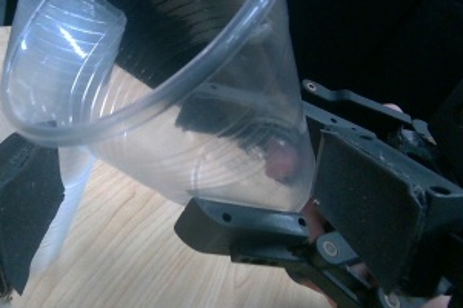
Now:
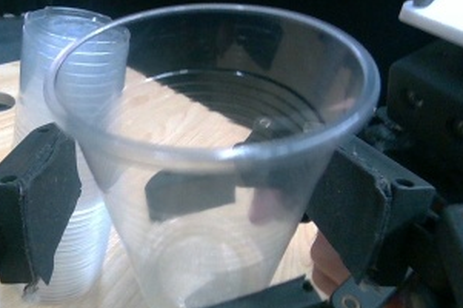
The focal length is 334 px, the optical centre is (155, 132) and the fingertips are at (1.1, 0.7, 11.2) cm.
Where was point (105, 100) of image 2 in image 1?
[94, 82]
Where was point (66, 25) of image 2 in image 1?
[65, 0]
